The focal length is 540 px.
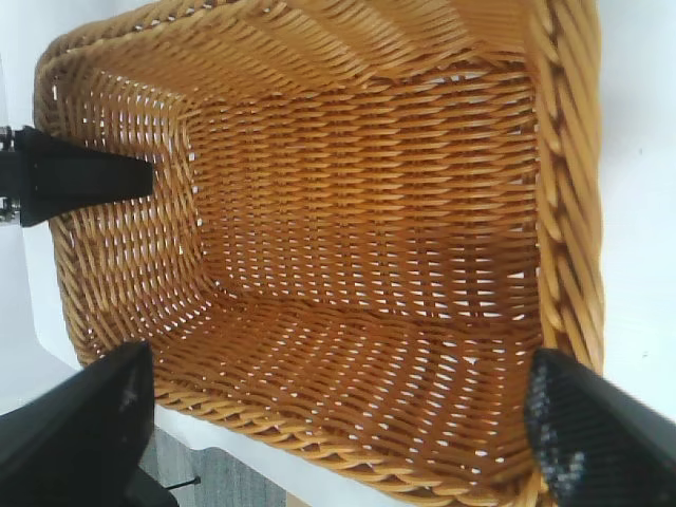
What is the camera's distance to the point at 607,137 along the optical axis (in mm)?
242

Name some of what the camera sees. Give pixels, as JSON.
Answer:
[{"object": "empty basket", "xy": [370, 210]}]

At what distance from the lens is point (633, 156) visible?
0.24 meters

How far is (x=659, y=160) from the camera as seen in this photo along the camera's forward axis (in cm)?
23.2

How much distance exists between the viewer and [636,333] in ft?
0.80

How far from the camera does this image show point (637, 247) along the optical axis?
241mm

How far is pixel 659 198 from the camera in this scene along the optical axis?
0.23 m

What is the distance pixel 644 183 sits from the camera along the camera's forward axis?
0.24m

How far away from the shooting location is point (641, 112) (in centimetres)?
23.3
